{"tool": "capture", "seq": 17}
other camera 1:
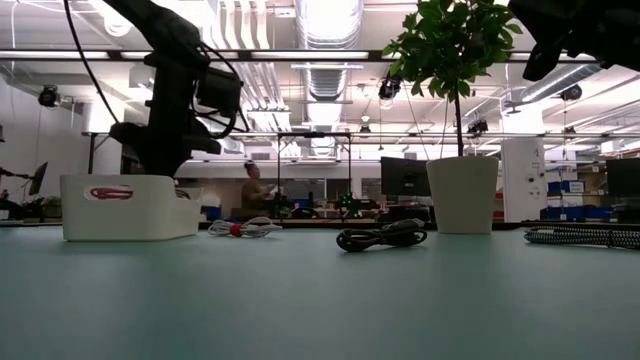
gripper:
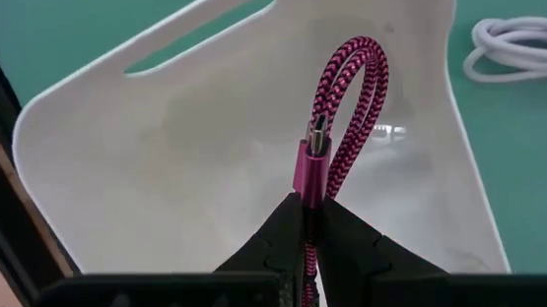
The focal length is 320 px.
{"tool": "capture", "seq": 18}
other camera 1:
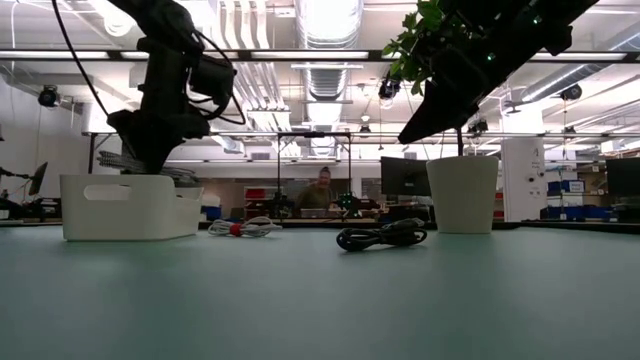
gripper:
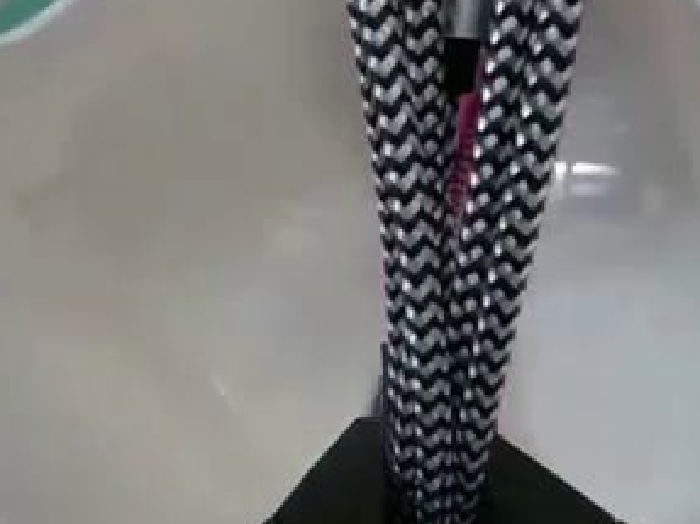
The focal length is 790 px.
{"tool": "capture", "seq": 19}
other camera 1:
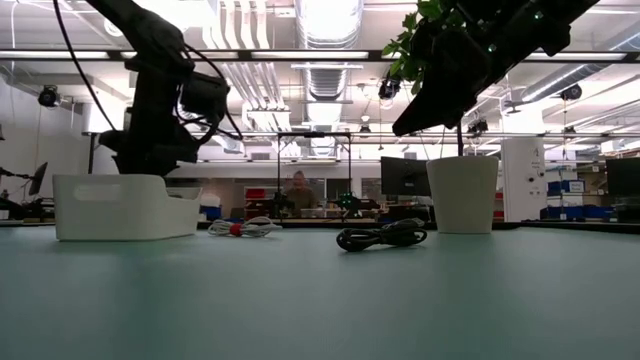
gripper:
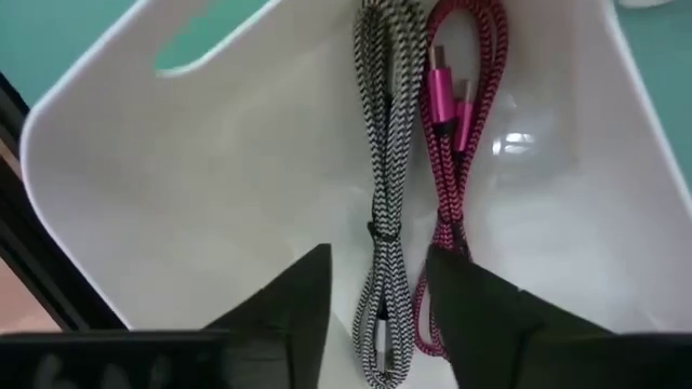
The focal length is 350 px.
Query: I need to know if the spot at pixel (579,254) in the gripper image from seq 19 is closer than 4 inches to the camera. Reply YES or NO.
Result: NO
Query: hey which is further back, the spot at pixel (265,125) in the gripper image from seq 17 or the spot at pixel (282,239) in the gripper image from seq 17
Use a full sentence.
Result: Between the spot at pixel (265,125) in the gripper image from seq 17 and the spot at pixel (282,239) in the gripper image from seq 17, the greater distance from the camera belongs to the spot at pixel (265,125) in the gripper image from seq 17.
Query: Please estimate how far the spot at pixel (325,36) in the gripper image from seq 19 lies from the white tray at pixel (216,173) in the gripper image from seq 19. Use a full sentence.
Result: The spot at pixel (325,36) in the gripper image from seq 19 and the white tray at pixel (216,173) in the gripper image from seq 19 sit about 2.9 inches from each other.
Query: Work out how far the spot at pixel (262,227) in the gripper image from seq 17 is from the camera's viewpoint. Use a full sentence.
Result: The spot at pixel (262,227) in the gripper image from seq 17 lies at roughly 3.1 inches from the camera.
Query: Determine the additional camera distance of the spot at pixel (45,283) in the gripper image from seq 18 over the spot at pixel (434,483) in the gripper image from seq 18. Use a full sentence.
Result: Along the optical axis, the spot at pixel (45,283) in the gripper image from seq 18 is offset behind the spot at pixel (434,483) in the gripper image from seq 18 by 4.1 inches.
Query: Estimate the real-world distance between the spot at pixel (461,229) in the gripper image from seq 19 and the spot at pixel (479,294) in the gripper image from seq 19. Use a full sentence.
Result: The distance of the spot at pixel (461,229) in the gripper image from seq 19 from the spot at pixel (479,294) in the gripper image from seq 19 is about 2.7 inches.
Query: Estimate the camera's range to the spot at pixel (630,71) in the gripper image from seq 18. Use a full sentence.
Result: The distance between the lens and the spot at pixel (630,71) in the gripper image from seq 18 is 6.7 inches.
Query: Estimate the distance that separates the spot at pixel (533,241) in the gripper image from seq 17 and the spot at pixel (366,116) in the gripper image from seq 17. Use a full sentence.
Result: In the real scene, the spot at pixel (533,241) in the gripper image from seq 17 and the spot at pixel (366,116) in the gripper image from seq 17 are separated by 5.2 inches, point to point.
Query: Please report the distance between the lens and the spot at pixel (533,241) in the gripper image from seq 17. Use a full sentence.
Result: The z-distance from the camera to the spot at pixel (533,241) in the gripper image from seq 17 is 6.4 inches.
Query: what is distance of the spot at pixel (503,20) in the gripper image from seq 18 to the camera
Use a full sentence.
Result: The camera sees the spot at pixel (503,20) in the gripper image from seq 18 at a depth of 2.7 inches.
